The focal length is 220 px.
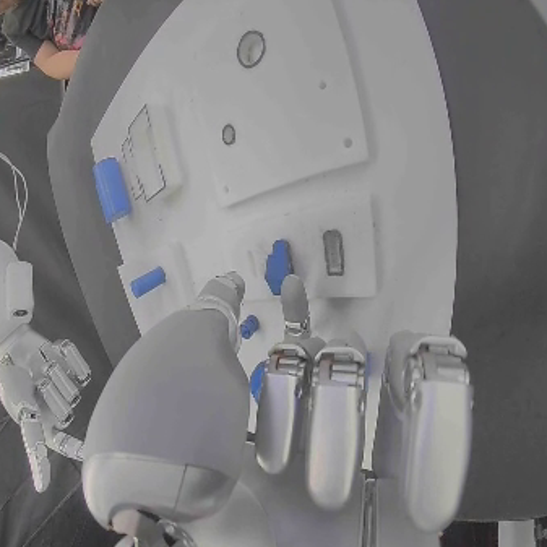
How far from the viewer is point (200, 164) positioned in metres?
0.178

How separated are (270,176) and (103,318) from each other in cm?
50.1

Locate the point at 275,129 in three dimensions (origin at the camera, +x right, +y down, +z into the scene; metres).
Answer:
(0.002, -0.077, 0.136)

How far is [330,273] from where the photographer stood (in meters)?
0.147

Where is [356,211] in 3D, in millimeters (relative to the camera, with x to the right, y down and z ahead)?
(51, -31, 130)

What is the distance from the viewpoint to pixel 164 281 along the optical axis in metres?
0.221

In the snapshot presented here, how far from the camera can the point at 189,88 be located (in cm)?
16.1

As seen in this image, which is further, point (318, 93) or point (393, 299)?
point (393, 299)

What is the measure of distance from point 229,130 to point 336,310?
0.435ft

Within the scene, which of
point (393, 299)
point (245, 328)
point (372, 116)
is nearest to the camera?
point (372, 116)

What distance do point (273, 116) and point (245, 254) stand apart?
0.085 m

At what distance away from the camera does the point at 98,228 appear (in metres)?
0.312

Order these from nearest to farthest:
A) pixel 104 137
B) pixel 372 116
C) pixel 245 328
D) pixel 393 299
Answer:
pixel 372 116 < pixel 393 299 < pixel 245 328 < pixel 104 137

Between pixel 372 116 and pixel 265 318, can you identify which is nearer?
pixel 372 116

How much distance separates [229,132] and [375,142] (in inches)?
3.91

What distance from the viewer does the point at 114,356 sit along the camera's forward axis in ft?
1.486

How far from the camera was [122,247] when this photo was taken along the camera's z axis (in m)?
0.272

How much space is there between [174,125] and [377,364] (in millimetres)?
241

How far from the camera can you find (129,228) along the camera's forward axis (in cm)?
25.1

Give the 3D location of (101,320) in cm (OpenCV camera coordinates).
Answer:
(-42.2, 7.9, 42.9)

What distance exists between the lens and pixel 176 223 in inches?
8.23

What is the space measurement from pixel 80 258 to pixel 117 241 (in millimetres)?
261

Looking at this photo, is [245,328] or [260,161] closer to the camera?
[260,161]
